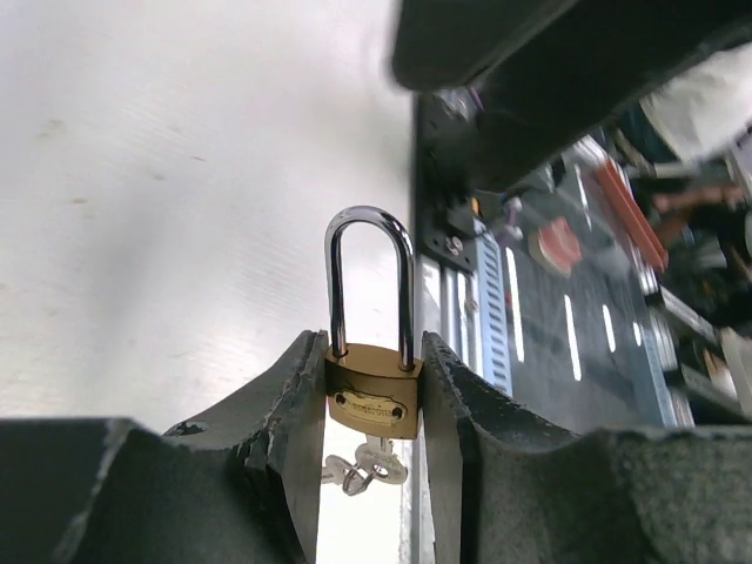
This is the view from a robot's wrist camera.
For a two-finger grasp, how wide is the brass padlock at 371,381 in centimeters?
2.2
what is distance between the brass padlock at 371,381 and the shackle at 358,214
Measure in centimeters.
4.4
